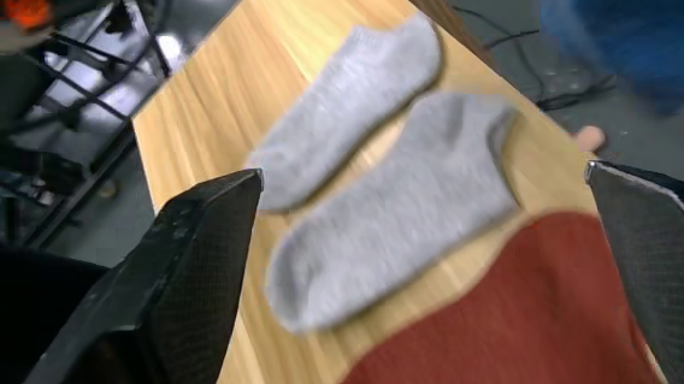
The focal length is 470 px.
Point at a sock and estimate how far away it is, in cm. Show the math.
Location: (437, 189)
Edges: (266, 287), (510, 125)
Span in the image = √((510 − 266)² + (287 − 125)²) = 293 px
True span ≈ 18.2 cm
Depth = focal length × true span ÷ span in the image = 470 × 18.2 ÷ 293 = 29.2 cm
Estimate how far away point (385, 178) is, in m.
0.31
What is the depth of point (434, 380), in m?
0.24
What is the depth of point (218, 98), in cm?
47.4
